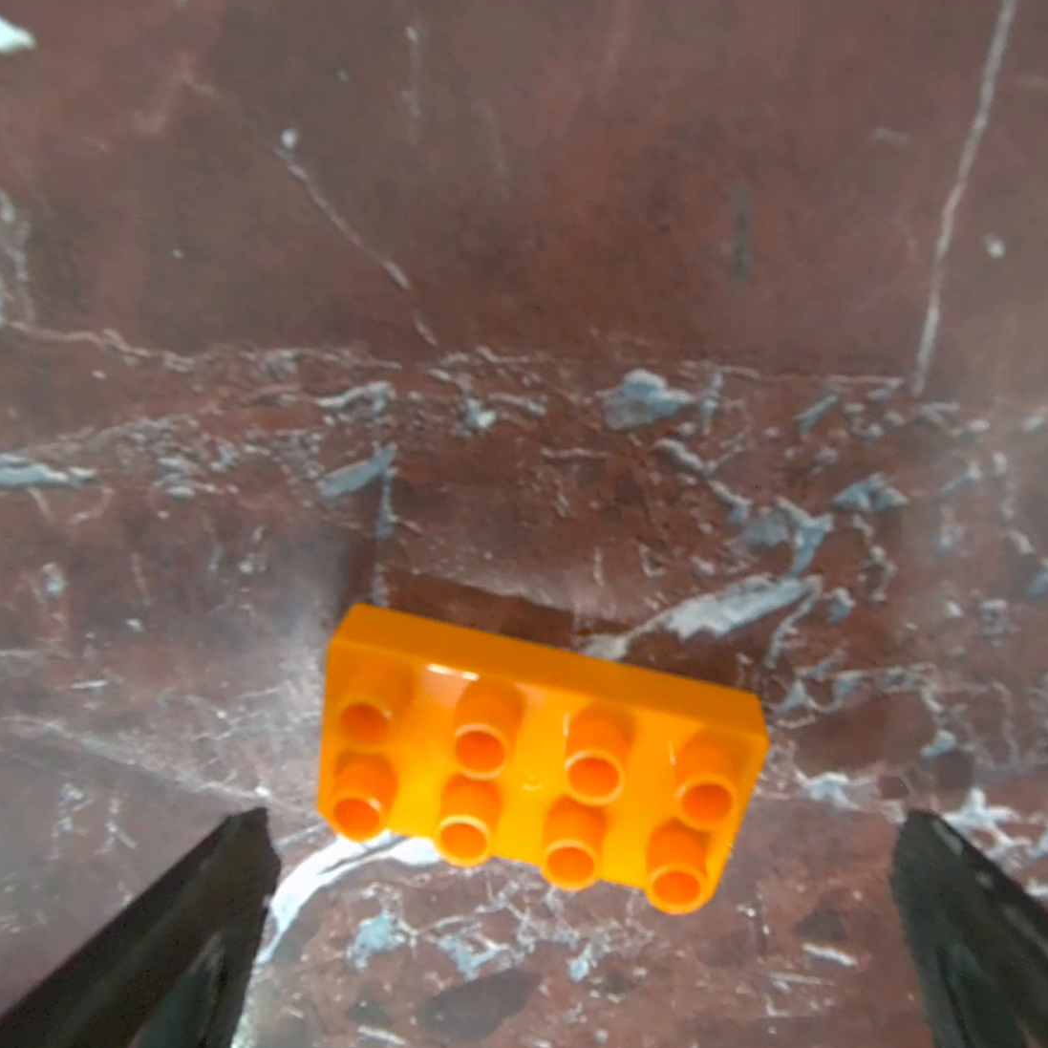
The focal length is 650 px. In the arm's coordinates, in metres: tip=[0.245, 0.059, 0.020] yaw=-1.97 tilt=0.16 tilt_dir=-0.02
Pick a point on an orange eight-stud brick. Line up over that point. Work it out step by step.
Orange eight-stud brick: at (539, 749)
Going straight down, the gripper lands at: (582, 845)
Error right in the image ≈ -0.006 m
Error up in the image ≈ 0.015 m
Image right, in the arm's axes = (cos(yaw), sin(yaw)) = (cos(-1.97), sin(-1.97)) = (-0.389, -0.921)
Image up, in the arm's axes = (-sin(yaw), cos(yaw)) = (0.921, -0.389)
Move = error right × image right + error up × image up = -0.006 × (-0.389, -0.921) + 0.015 × (0.921, -0.389) = (0.016, 0.000) m
New position = tip + move = (0.245, 0.059) + (0.016, 0.000) = (0.261, 0.059) m
Distance to move = √(0.016² + 0.000²) = 0.016 m
Already lined up (within 0.02 m)? 0.016 < 0.02, so yes
